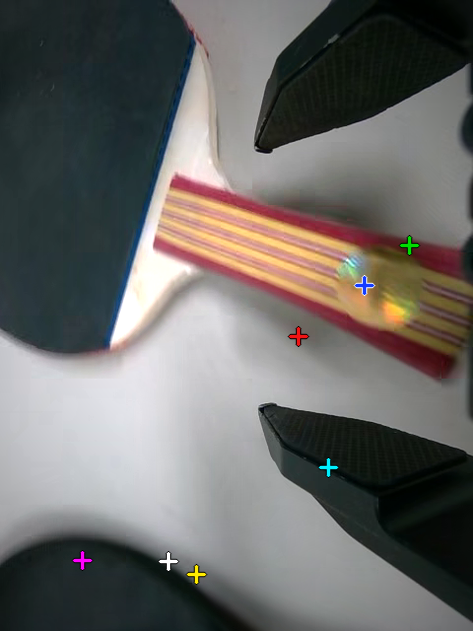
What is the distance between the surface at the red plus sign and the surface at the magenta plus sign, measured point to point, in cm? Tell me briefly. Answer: I get 15cm.
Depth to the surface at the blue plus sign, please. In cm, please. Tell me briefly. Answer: Roughly 10cm.
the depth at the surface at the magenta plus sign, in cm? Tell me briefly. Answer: Roughly 18cm from the viewpoint.
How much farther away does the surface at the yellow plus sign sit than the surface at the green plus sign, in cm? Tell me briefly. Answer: About 5cm further away.
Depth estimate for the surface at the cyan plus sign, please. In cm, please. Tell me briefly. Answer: 7cm, roughly.
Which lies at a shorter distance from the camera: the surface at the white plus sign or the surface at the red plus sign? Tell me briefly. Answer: The surface at the red plus sign, it seems.
